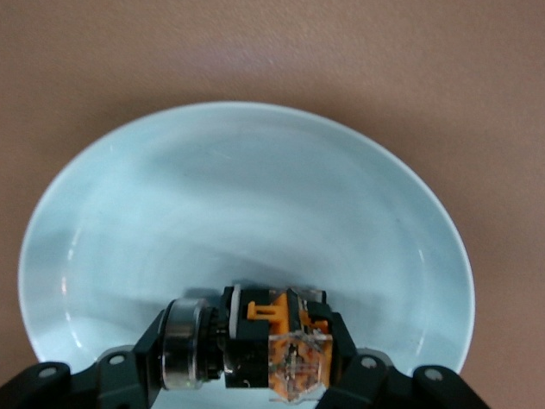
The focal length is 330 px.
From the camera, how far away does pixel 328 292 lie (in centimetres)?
14.6

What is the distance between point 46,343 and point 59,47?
0.405 ft

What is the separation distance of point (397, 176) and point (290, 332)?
0.224 ft

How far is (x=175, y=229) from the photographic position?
14.0 cm

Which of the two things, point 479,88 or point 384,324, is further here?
point 384,324

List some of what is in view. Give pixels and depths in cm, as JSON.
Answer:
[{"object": "orange switch", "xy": [282, 342], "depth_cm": 12.0}, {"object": "light blue plate", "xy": [256, 196], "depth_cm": 13.3}]

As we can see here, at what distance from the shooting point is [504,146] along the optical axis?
0.126 m

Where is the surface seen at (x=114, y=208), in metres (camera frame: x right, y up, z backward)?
(-0.064, -0.002, -0.136)

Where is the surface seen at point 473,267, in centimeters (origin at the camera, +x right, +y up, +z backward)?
(8.8, -2.8, -14.3)

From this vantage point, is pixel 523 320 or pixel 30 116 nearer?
pixel 30 116

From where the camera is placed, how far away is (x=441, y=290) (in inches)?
5.24

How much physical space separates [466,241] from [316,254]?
0.064 metres

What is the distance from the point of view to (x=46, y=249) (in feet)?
0.444

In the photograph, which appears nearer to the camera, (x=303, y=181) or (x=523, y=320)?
(x=303, y=181)

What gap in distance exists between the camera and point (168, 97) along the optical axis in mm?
126

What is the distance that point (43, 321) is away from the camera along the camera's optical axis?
0.144 m

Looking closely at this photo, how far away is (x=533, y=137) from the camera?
12.4cm
